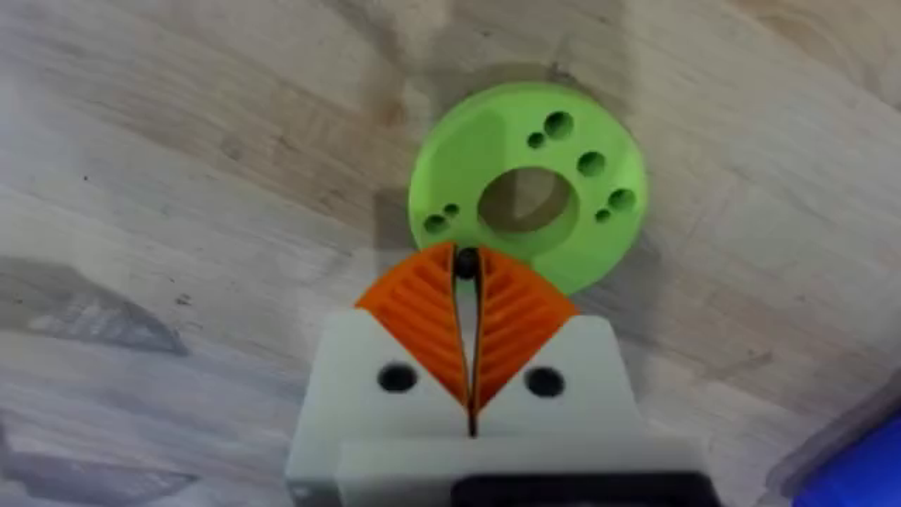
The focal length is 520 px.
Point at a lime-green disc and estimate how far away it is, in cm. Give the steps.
Position in the image: (448, 173)
Edges: (424, 145), (643, 215)
Size in the image = sqrt((643 - 424)^2 + (215 - 145)^2) = 230 px
Real size ≈ 8.4 cm
Depth = focal length * real size / size in the image = 520 * 8.4 / 230 = 19.0 cm
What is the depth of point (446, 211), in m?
0.192
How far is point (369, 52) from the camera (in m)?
0.180
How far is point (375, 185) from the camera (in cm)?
20.6
